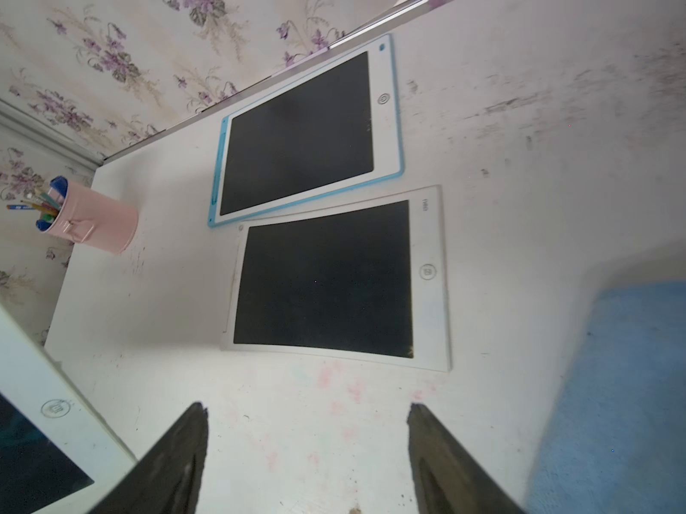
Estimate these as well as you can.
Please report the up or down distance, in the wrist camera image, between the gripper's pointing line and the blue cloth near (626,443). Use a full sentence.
In the end effector frame, the vertical misalignment between the approach axis and the blue cloth is 0.083 meters down.
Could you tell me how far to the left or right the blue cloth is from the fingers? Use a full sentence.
Relative to the jaws, the side-to-side position of the blue cloth is 0.193 meters right.
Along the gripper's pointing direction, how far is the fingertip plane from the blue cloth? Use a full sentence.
Only counting the approach direction, the blue cloth is forward of the fingertip plane by 0.046 meters.
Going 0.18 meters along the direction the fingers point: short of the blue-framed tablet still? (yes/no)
Yes
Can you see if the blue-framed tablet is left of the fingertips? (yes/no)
No
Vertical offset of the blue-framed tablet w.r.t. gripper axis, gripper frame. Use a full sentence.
For the arm to point straight at the blue-framed tablet, its up/down shift in the gripper's own frame is 0.042 meters up.
